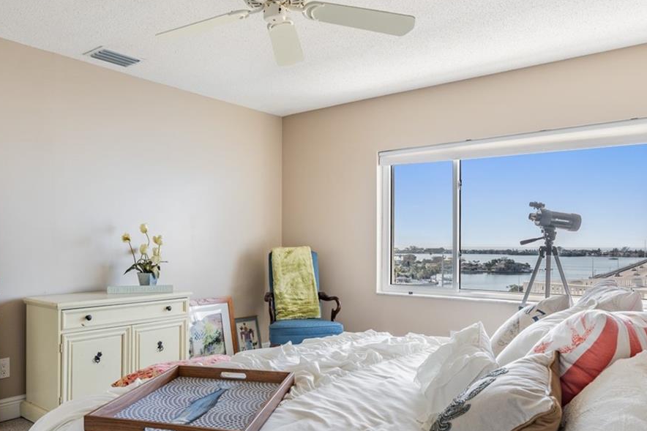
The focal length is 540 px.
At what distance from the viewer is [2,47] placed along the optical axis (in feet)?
11.3

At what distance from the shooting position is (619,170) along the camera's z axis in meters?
4.11

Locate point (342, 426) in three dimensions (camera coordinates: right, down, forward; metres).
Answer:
(0.05, 0.64, 1.58)

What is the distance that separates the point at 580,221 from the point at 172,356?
3214mm

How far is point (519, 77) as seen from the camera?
4350mm

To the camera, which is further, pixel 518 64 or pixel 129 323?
pixel 518 64

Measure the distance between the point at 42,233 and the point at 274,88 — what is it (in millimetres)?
2231

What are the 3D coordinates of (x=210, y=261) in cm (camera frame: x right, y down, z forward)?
(-106, 43, 486)

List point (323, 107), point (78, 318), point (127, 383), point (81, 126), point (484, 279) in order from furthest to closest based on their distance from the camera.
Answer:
point (323, 107)
point (484, 279)
point (81, 126)
point (78, 318)
point (127, 383)

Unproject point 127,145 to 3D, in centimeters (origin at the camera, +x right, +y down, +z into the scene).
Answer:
(-157, -55, 420)

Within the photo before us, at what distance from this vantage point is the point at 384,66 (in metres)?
4.17

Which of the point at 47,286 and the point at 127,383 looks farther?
the point at 47,286

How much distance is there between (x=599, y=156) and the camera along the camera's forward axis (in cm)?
418

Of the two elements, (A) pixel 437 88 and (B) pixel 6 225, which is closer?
(B) pixel 6 225

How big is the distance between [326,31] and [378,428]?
2594 millimetres

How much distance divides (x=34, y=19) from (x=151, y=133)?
1366 mm

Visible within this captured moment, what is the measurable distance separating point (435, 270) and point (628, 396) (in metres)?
3.72

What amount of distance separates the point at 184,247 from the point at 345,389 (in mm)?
3014

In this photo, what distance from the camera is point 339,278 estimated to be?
5.23 meters

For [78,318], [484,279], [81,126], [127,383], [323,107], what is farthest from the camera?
[323,107]

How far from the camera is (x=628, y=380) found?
1.25m

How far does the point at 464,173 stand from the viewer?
472 cm

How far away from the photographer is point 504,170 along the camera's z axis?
14.9ft
